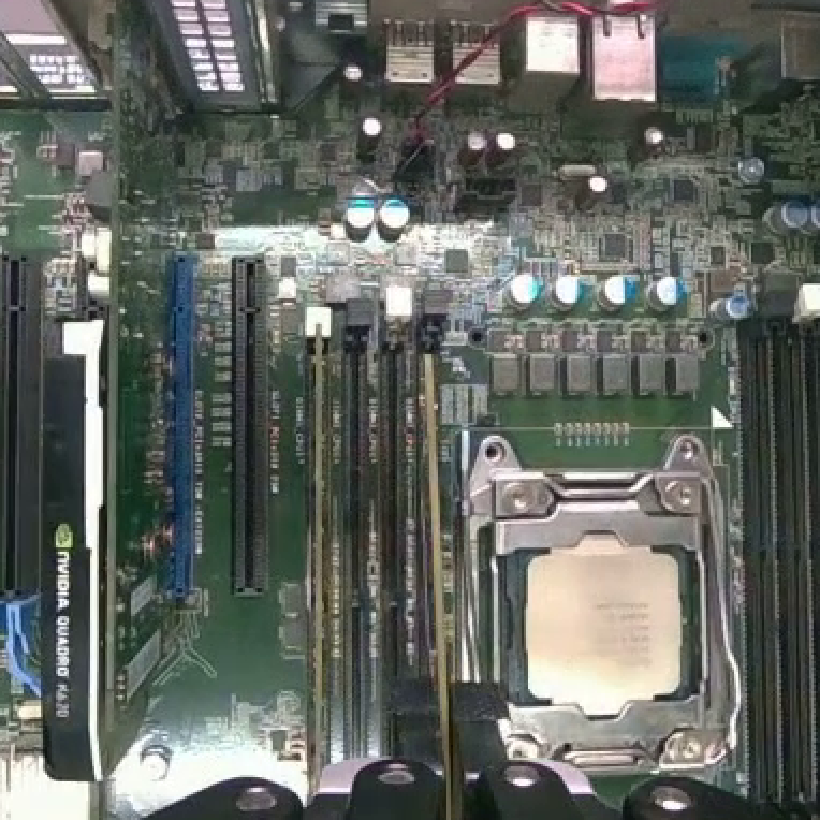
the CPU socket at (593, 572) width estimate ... 76 millimeters
